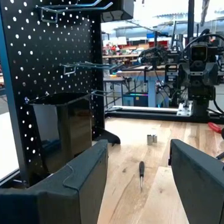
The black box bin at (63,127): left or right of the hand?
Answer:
left
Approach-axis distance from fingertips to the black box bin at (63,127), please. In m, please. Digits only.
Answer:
0.193
